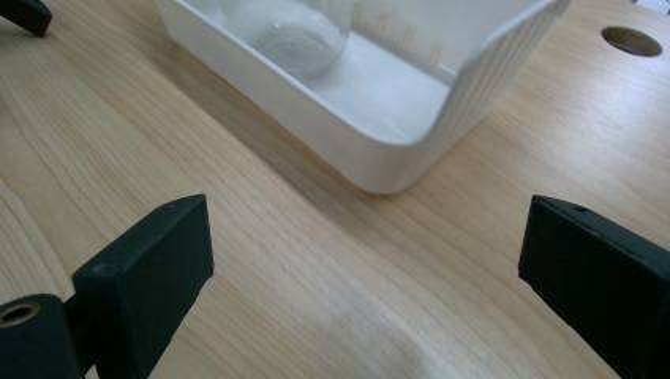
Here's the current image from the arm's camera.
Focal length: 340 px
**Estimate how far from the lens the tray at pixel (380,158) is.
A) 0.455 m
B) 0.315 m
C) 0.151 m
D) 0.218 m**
C

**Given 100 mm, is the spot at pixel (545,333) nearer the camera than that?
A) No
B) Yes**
A

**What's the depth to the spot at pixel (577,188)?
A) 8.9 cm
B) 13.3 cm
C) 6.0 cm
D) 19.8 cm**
D

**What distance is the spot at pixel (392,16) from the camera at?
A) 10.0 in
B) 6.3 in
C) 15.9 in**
A

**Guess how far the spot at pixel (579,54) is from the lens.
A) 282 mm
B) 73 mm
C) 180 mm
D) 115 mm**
A

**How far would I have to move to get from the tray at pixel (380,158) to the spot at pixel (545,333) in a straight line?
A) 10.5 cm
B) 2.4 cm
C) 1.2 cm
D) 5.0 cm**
A

